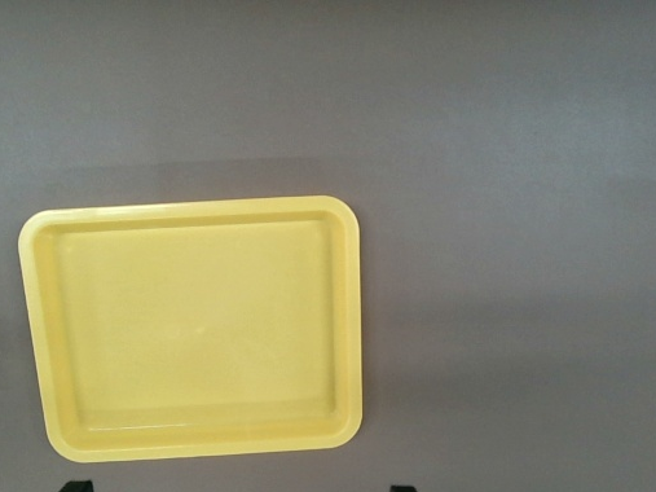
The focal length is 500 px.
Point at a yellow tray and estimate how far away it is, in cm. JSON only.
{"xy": [192, 326], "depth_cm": 53.5}
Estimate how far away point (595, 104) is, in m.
0.504
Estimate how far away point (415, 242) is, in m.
0.526
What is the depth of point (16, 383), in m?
0.542
